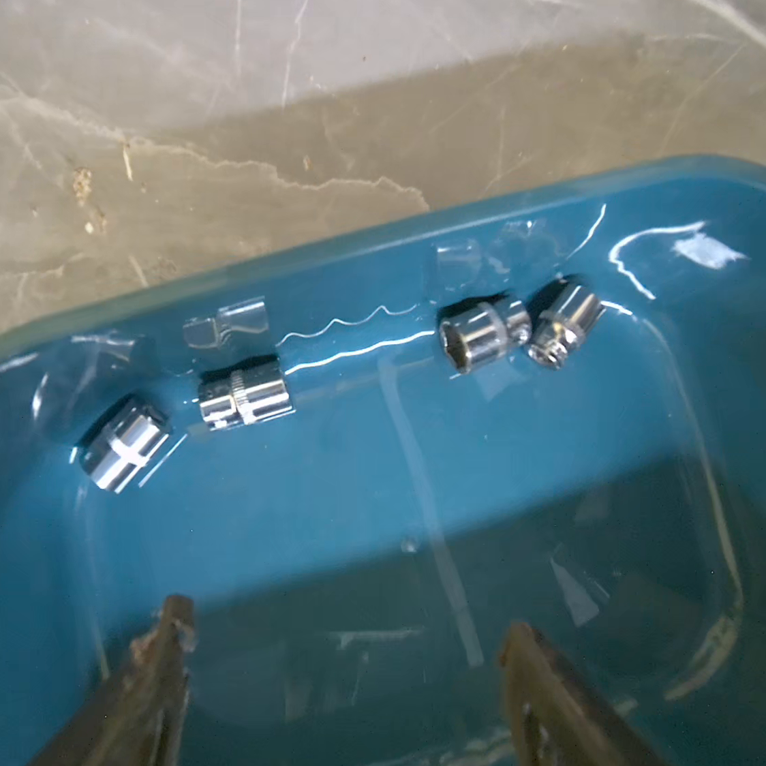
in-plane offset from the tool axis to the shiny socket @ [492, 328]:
Right 54 millimeters / up 35 millimeters
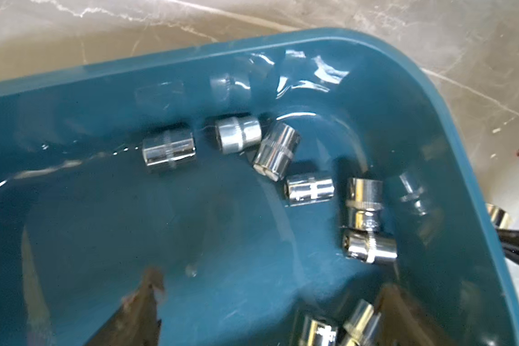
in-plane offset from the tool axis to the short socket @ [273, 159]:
Right 5 millimeters / up 3 millimeters
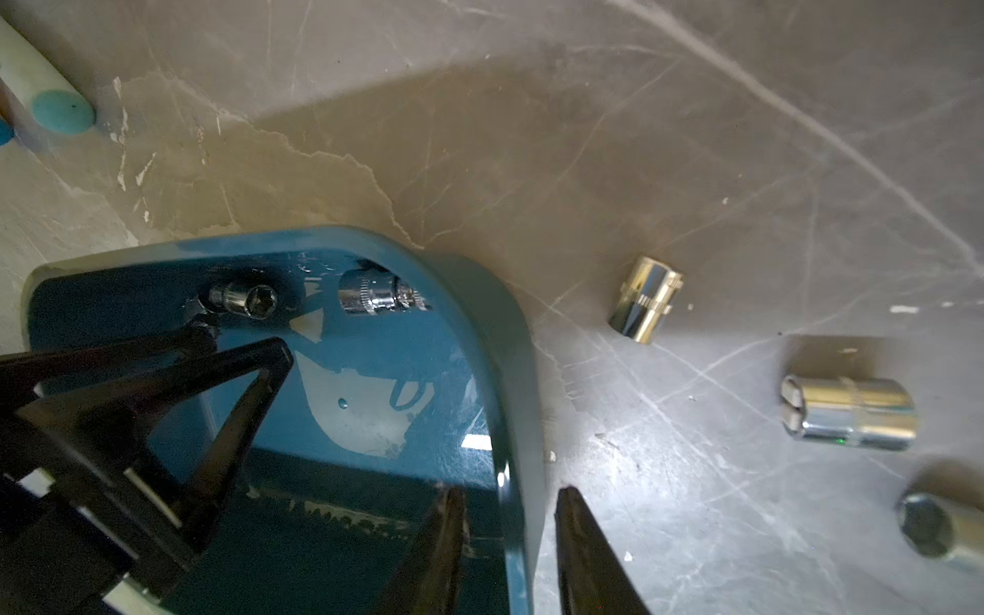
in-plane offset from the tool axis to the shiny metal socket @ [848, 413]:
Right 102 millimeters / up 17 millimeters
